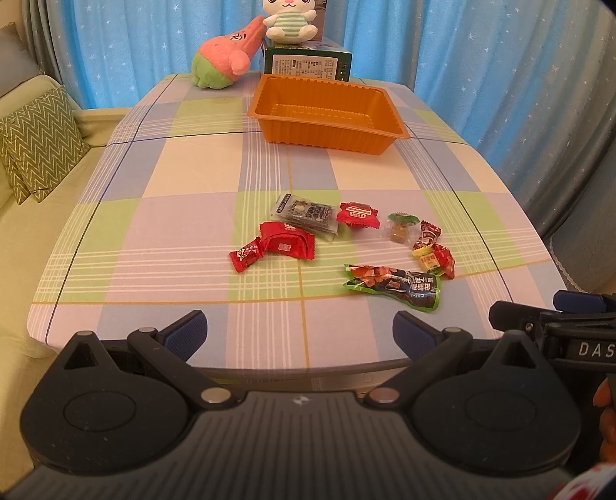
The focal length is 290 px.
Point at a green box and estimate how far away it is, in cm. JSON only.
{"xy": [317, 59], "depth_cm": 56.6}
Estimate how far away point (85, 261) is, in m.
0.293
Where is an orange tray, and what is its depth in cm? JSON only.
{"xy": [296, 110], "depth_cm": 57.2}
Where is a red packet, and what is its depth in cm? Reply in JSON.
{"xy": [283, 238], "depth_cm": 32.1}
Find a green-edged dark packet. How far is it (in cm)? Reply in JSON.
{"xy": [418, 290], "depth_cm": 29.7}
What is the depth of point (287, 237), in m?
0.321
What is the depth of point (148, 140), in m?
0.470
